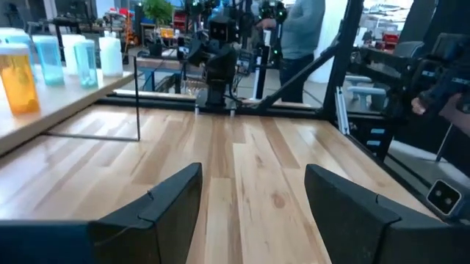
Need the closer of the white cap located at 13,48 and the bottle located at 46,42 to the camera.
The white cap
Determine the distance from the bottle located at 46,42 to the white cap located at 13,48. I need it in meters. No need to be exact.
0.12 m
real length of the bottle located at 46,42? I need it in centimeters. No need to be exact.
6 cm
